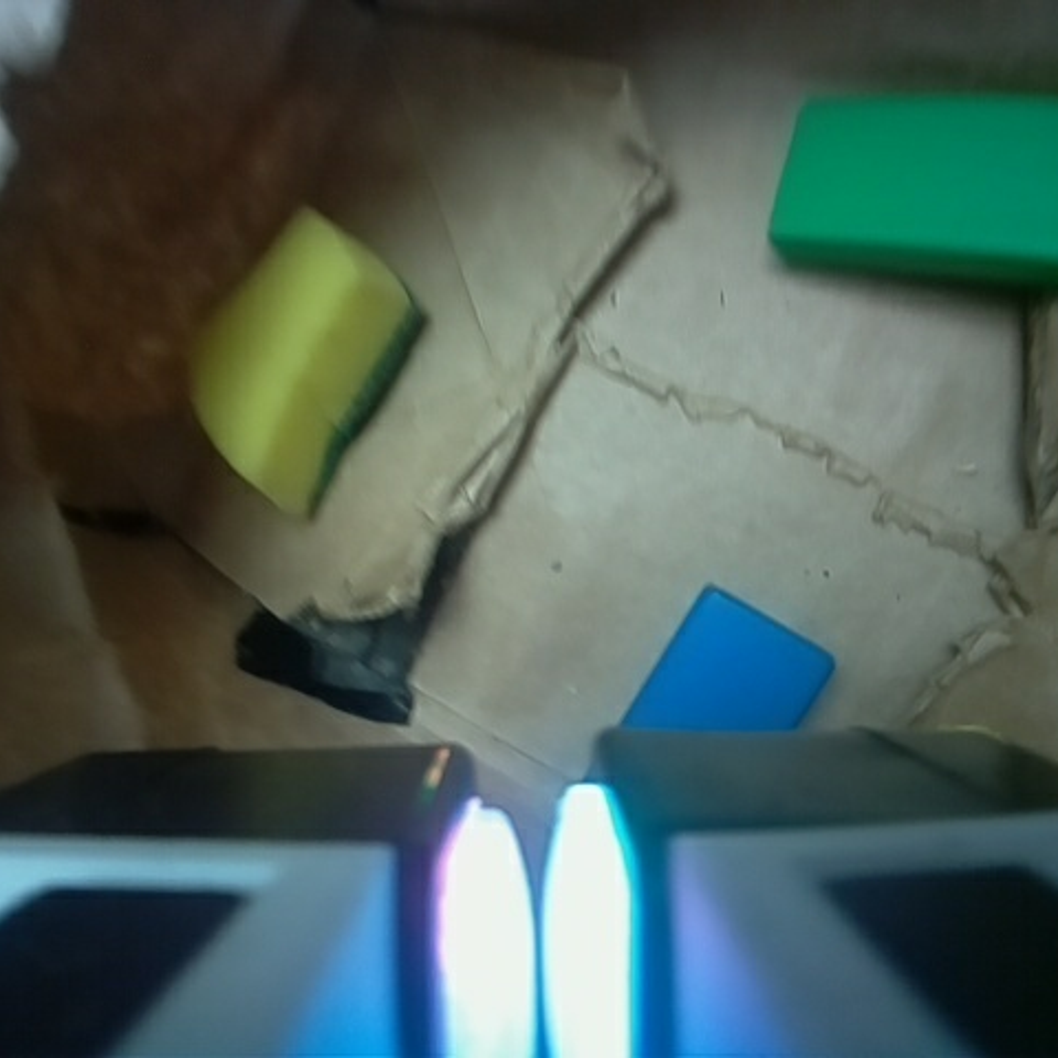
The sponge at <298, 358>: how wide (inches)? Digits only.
1.7
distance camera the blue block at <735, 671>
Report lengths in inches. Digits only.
5.8
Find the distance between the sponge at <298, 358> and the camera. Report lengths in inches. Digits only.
6.4
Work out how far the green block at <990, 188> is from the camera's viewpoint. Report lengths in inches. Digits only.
4.7
